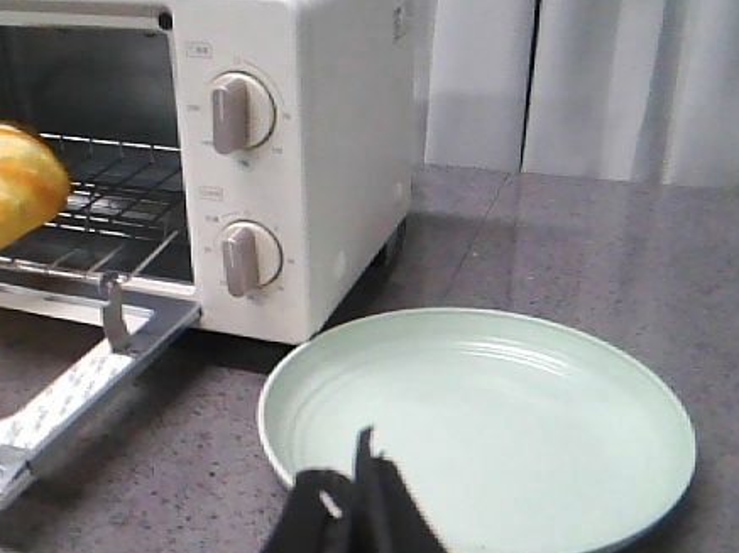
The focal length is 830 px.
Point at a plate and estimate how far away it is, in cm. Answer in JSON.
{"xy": [543, 448], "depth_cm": 39.8}
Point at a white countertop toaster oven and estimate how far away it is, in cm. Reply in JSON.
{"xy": [220, 93], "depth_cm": 36.9}
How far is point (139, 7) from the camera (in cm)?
38.3
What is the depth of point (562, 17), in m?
0.69
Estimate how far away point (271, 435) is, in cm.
37.7
